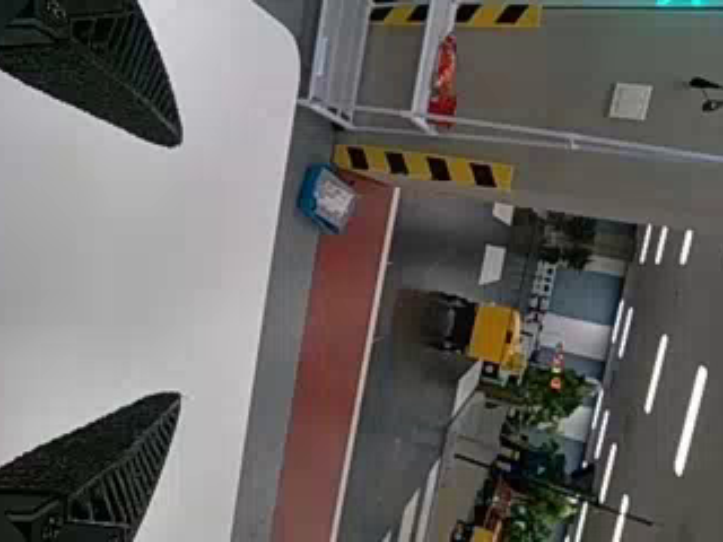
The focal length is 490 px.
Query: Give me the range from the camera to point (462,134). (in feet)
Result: Roughly 6.4 feet.
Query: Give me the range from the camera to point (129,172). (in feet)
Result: Roughly 1.1 feet.
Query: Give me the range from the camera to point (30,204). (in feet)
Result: Roughly 0.9 feet.
